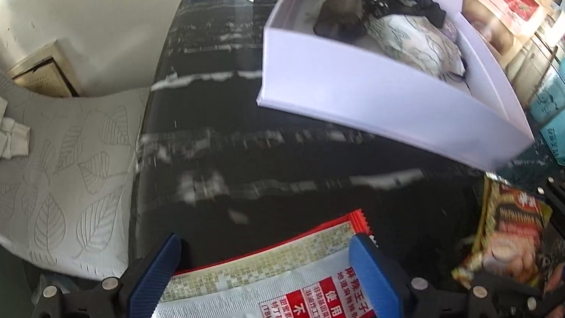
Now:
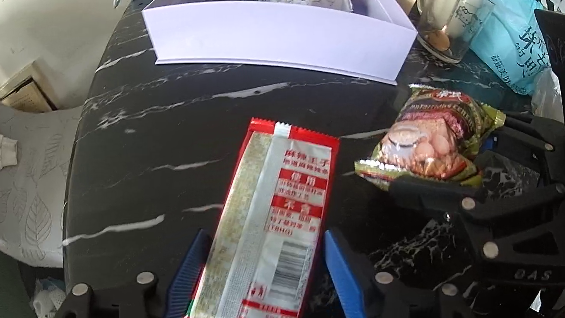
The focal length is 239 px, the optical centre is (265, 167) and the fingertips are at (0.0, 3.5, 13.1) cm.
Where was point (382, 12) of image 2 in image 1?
[494, 96]
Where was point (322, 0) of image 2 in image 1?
[445, 61]
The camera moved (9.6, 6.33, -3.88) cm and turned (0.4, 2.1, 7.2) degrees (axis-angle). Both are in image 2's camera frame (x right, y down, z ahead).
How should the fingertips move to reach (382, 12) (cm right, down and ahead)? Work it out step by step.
In image 1: (494, 96)
Lens distortion: too large to triangulate
Depth by eye ≈ 21.1 cm
Right of the camera ≈ 13.7 cm
Down from the camera ≈ -18.1 cm
Offset = (right, down, depth) − fingertips = (13.7, -18.1, 21.1) − (0.0, 3.5, 13.1) = (13.7, -21.6, 8.0) cm
Between the fingers? no
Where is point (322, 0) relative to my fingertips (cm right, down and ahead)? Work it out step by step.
In image 1: (445, 61)
Lens distortion: too large to triangulate
Depth by eye ≈ 21.6 cm
Right of the camera ≈ 6.4 cm
Down from the camera ≈ -18.8 cm
Offset = (right, down, depth) − fingertips = (6.4, -18.8, 21.6) − (0.0, 3.5, 13.1) = (6.4, -22.3, 8.5) cm
Between the fingers? no
